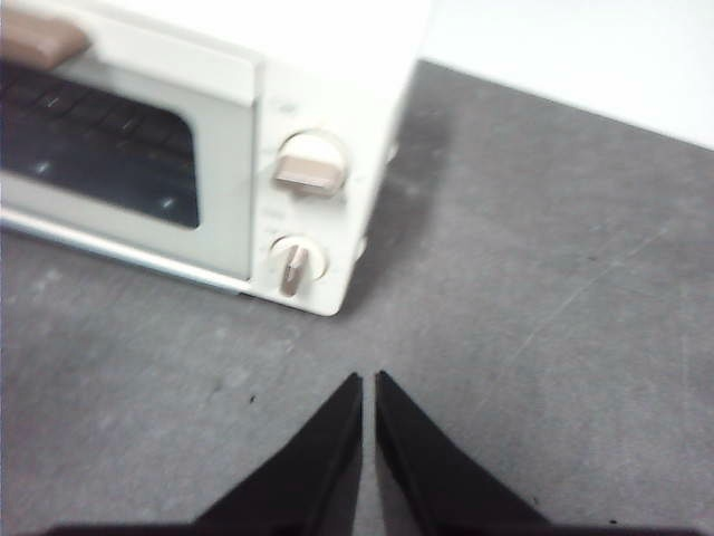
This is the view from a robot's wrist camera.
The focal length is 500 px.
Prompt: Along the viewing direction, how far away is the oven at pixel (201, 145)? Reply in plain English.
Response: The camera is 10.5 in from the oven at pixel (201, 145).

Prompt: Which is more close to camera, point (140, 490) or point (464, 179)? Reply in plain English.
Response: I'd say point (140, 490).

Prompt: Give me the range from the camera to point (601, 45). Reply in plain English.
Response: About 24.5 in from the camera.

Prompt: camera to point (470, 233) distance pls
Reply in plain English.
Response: Roughly 18.9 in from the viewpoint.

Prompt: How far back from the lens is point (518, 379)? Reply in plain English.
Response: The depth is 15.2 in.

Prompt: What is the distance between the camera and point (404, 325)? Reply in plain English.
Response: 15.6 in, roughly.

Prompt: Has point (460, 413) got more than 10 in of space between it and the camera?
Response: yep

